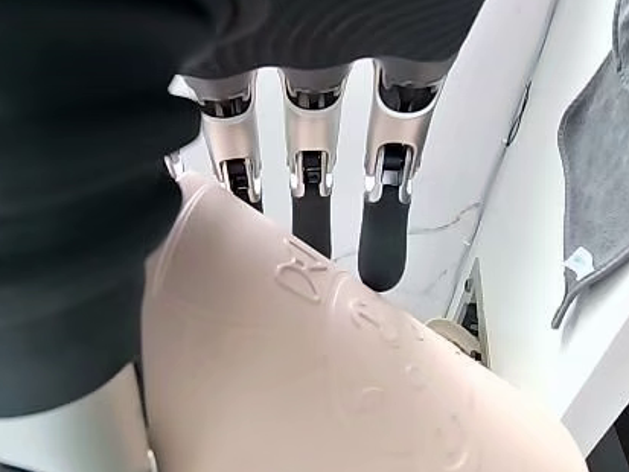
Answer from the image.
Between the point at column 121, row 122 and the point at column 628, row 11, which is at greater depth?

point at column 628, row 11

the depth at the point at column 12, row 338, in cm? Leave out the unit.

6.0

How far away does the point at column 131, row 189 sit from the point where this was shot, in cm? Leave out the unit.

6.0

